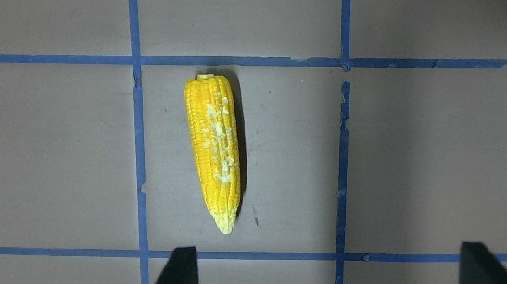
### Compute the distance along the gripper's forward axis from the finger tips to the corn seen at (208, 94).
around 12.1 inches

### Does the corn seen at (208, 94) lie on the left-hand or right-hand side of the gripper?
left

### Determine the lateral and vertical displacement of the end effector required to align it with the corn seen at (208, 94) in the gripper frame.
left 4.1 inches / up 1.3 inches

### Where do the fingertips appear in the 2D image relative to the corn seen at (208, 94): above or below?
below

